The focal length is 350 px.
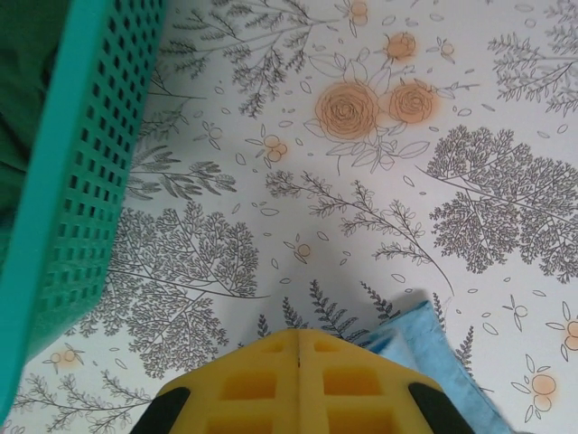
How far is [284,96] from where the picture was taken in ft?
0.75

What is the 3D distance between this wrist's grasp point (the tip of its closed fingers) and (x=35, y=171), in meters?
0.10

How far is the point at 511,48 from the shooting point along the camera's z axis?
0.736 ft

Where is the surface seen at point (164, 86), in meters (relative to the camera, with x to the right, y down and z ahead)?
(-0.085, -0.088, 0.234)

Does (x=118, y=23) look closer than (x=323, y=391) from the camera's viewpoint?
No

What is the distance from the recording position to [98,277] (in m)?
0.20

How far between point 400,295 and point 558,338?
0.09 metres

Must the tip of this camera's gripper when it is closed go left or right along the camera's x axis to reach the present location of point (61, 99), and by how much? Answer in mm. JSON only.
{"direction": "left", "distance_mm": 82}

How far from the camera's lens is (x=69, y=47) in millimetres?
122

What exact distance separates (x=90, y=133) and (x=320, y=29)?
0.522 feet

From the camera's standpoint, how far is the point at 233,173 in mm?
224

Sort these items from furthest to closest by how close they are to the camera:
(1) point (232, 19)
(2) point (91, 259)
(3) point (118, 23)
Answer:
(1) point (232, 19) > (2) point (91, 259) > (3) point (118, 23)

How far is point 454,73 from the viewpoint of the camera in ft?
0.74

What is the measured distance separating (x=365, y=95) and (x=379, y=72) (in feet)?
0.06

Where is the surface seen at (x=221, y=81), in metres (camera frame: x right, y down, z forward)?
(-0.047, -0.090, 0.232)

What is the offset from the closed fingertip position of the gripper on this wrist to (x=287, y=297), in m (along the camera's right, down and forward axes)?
(-0.004, 0.014, 0.119)

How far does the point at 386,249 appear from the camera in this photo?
213mm

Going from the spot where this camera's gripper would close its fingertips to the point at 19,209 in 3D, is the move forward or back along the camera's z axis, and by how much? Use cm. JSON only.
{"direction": "forward", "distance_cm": 2.2}

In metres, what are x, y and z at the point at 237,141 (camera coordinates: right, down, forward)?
(-0.035, -0.049, 0.227)

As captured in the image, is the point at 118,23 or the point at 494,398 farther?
the point at 494,398

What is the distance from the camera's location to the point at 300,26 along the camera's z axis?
0.769 ft

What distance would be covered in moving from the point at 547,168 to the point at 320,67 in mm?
155

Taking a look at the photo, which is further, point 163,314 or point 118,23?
point 163,314

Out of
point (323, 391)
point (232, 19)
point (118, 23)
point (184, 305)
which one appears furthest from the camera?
point (232, 19)

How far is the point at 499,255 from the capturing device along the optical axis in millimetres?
209

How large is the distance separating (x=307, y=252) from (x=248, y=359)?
14.3 cm

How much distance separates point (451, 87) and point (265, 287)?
0.17m
